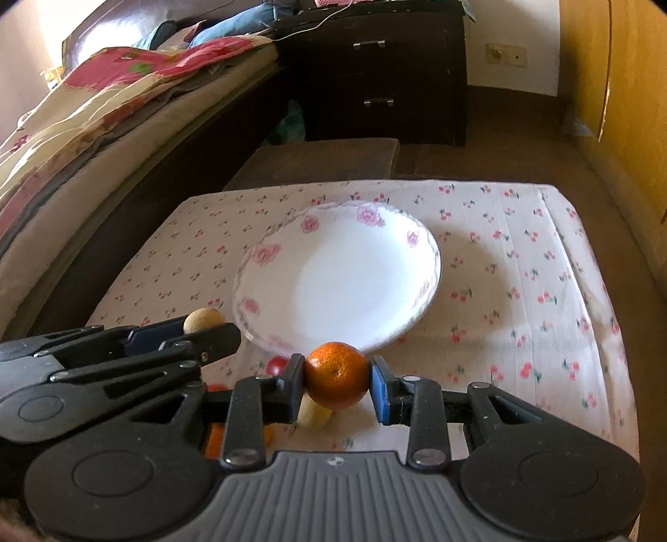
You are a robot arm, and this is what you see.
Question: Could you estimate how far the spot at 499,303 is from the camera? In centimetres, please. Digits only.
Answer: 24.8

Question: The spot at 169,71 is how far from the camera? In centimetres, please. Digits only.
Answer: 48.5

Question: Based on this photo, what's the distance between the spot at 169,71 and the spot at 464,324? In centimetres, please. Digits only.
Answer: 67.1

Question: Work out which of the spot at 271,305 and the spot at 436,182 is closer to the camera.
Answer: spot at 271,305

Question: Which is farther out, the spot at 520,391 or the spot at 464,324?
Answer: spot at 464,324

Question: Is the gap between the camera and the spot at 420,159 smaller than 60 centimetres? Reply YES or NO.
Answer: NO

